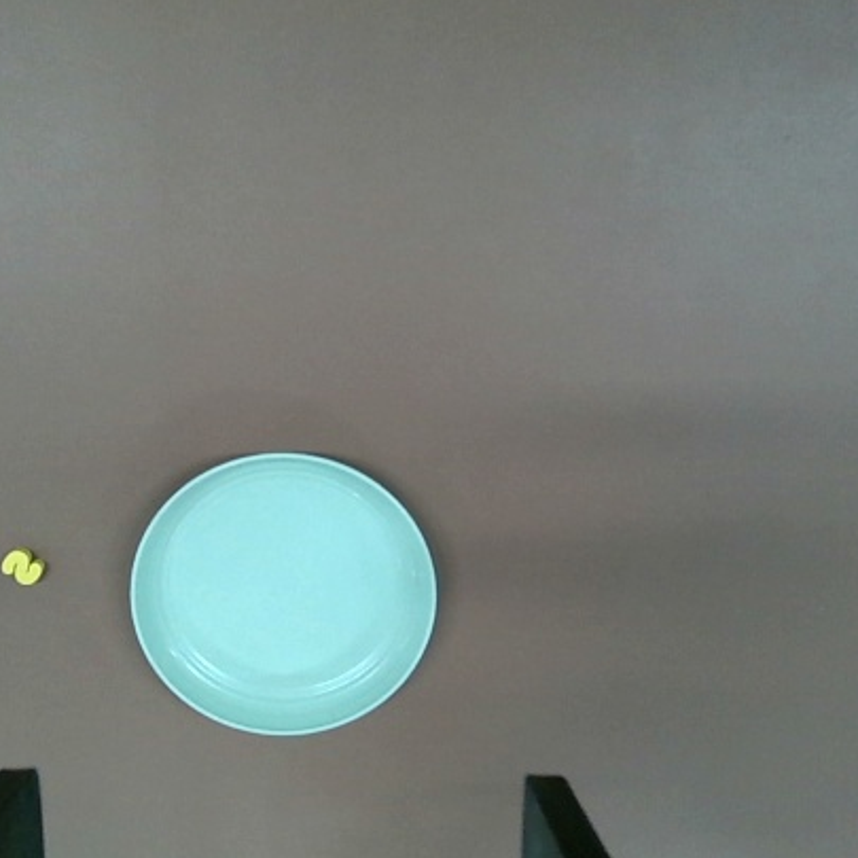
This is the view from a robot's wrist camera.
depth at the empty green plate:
21.9 inches
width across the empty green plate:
7.9 inches
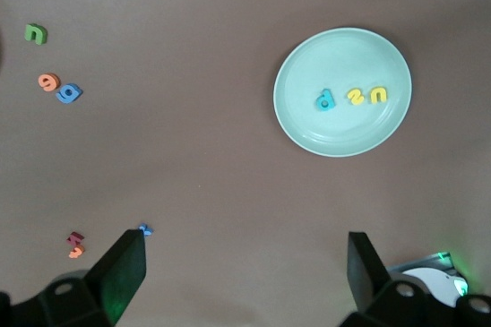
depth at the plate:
19.6 inches
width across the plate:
7.8 inches
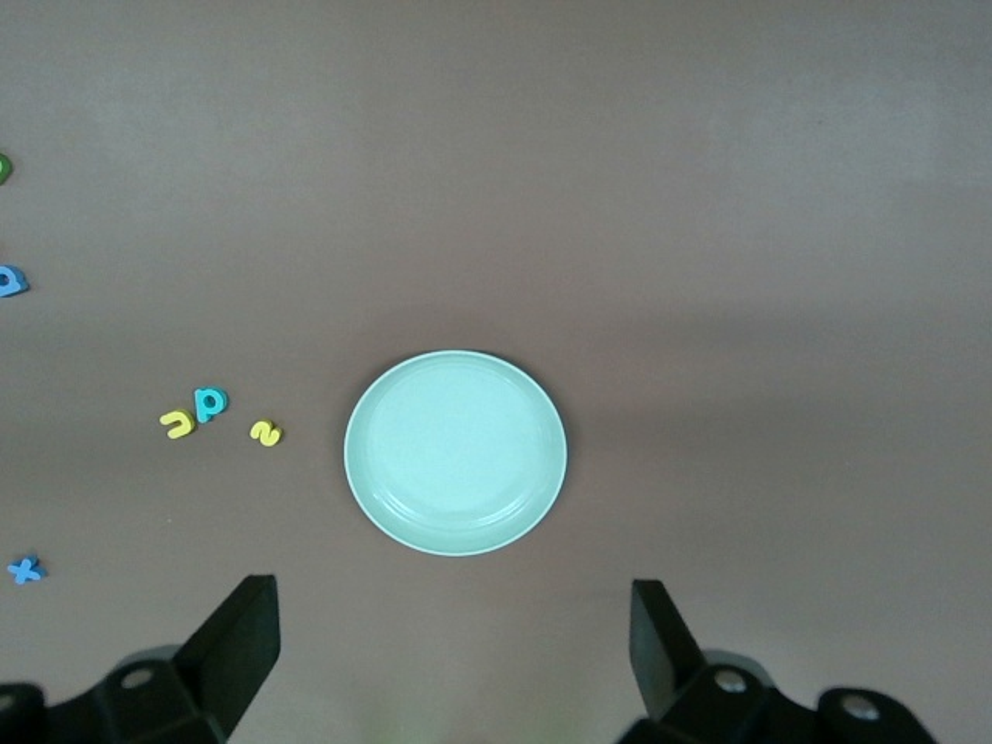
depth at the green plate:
21.9 inches
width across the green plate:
7.8 inches
